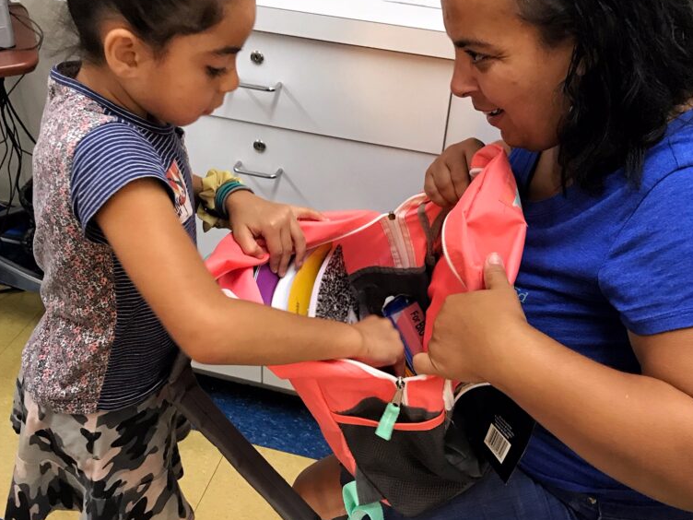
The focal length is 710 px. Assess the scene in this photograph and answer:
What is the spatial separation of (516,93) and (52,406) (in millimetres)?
719

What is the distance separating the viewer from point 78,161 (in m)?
0.76

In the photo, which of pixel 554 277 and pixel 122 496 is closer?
pixel 554 277

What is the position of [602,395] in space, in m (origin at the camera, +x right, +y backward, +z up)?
(0.24, -0.66, -0.12)

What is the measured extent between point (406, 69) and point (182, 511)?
85 cm

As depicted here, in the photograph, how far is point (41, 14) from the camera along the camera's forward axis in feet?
6.79

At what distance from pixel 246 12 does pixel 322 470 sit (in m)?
0.69

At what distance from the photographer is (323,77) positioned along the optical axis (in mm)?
1361

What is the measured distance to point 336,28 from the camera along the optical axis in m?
1.29

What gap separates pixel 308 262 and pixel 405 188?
0.52 meters

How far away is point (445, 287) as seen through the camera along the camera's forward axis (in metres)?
0.86

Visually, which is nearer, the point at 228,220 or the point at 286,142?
the point at 228,220

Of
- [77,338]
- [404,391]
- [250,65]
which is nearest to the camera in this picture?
[404,391]

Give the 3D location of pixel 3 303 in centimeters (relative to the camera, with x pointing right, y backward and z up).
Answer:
(-100, -210, -13)

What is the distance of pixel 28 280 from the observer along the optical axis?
1901 mm

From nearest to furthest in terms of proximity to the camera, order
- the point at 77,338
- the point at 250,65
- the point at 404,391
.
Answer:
the point at 404,391 → the point at 77,338 → the point at 250,65

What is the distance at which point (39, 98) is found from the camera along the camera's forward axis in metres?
2.20

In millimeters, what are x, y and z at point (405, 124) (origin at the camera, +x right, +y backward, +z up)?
(113, -1367, 263)

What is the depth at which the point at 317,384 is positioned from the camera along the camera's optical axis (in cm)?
82

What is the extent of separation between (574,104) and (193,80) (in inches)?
16.5

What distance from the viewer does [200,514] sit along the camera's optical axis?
5.21 feet

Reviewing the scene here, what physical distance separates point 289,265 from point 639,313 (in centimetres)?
46

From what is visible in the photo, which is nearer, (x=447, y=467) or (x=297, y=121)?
(x=447, y=467)
